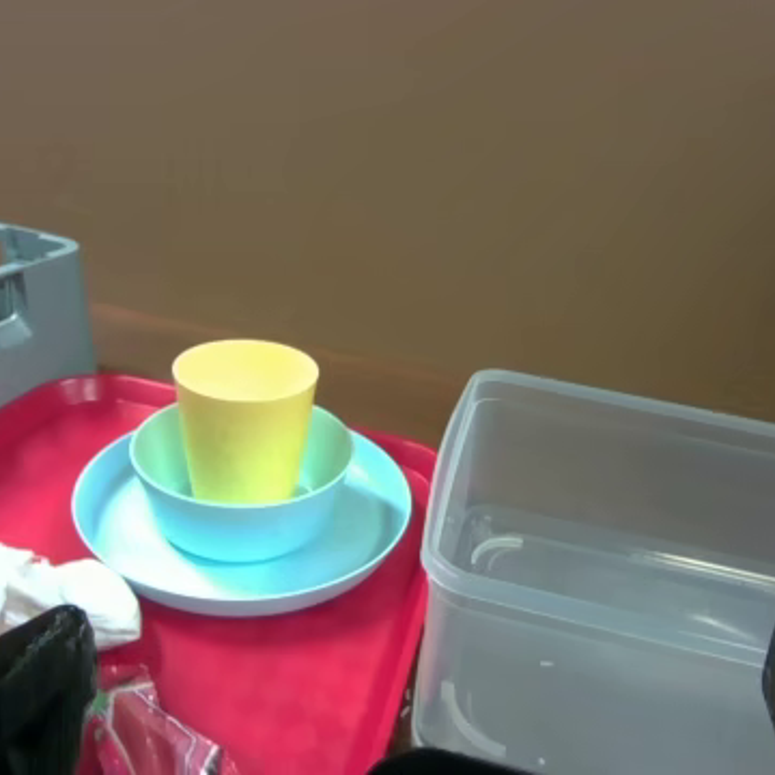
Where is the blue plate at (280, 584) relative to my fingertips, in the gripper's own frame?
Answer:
left 76 mm, then down 163 mm, then forward 203 mm
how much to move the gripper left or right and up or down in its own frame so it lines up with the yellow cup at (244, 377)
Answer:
left 101 mm, then down 81 mm
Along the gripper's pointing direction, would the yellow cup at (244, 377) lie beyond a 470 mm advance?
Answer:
no
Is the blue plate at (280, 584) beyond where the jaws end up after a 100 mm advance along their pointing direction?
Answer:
yes
